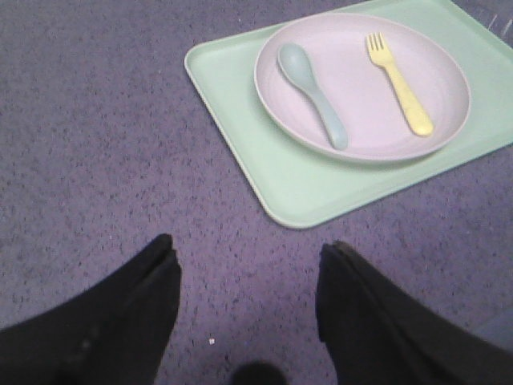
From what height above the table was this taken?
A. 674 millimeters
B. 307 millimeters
B.
